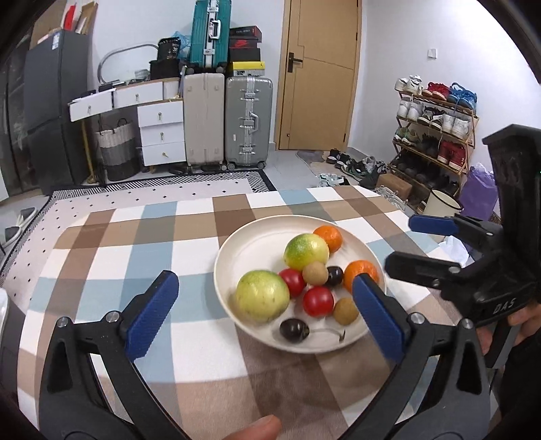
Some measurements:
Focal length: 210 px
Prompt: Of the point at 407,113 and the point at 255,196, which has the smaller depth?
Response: the point at 255,196

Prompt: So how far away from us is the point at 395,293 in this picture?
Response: approximately 22.0 cm

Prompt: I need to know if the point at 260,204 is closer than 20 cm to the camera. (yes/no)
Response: no

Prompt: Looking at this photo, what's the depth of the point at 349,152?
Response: approximately 243.5 cm

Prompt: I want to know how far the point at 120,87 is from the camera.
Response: approximately 102.3 cm

